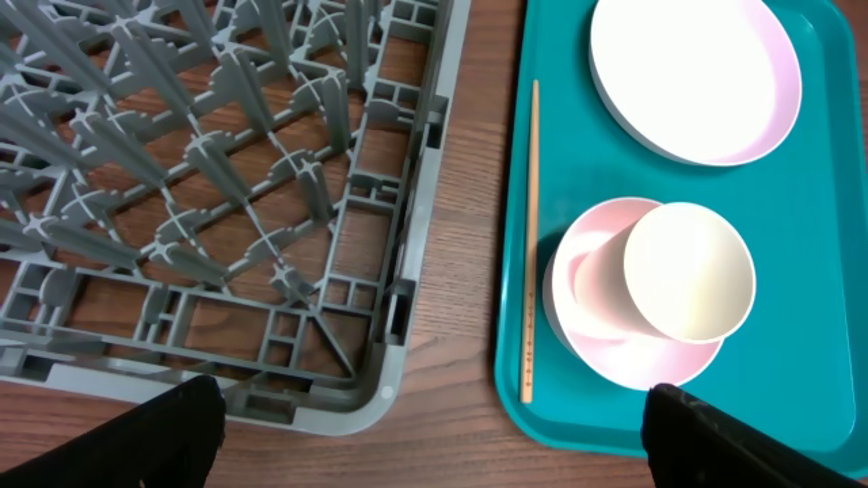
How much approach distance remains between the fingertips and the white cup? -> 12.7cm
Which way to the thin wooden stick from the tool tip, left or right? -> Right
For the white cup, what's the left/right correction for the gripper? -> Right 12.1cm
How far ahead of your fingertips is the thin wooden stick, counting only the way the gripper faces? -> 18.1cm
